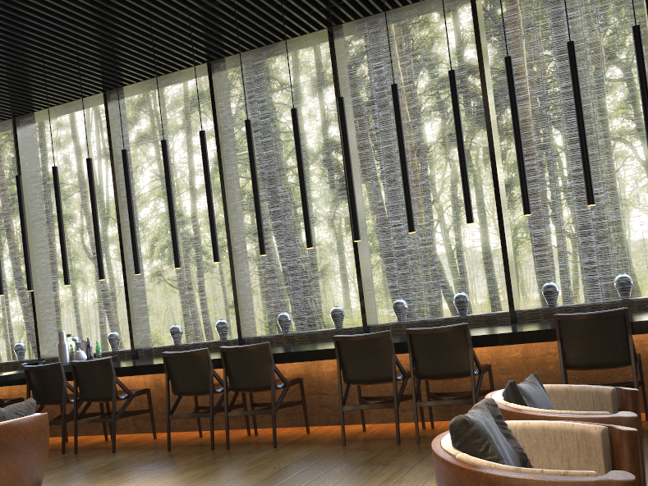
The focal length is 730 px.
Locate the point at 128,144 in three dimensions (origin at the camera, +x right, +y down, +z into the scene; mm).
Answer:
(-2364, -1182, 8840)

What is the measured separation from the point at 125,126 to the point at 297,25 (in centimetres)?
264

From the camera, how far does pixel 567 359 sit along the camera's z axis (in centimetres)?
487

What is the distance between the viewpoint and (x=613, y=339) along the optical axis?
4.73 meters

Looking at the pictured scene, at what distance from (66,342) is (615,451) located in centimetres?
641

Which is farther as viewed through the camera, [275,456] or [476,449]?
[275,456]

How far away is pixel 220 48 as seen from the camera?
312 inches

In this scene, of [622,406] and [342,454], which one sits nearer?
[622,406]

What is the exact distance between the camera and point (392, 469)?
4470mm

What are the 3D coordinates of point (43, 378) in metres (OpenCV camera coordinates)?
(-2.59, 1.26, 6.63)

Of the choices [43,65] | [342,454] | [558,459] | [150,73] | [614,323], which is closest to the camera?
[558,459]

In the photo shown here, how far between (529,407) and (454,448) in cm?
74

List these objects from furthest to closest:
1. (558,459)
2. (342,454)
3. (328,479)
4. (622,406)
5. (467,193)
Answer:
(467,193) > (342,454) > (328,479) > (622,406) > (558,459)

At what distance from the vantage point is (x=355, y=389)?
6233mm

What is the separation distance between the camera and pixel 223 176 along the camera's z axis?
27.0 ft

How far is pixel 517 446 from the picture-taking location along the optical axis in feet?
7.85

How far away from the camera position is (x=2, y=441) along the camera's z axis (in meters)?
4.18

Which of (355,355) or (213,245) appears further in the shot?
(213,245)

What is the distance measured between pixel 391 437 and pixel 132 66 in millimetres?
5079

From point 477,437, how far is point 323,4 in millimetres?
5771

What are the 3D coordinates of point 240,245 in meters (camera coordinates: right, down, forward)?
(-0.94, 0.04, 8.18)

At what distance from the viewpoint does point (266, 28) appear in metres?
7.57

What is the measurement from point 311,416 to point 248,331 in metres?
2.05
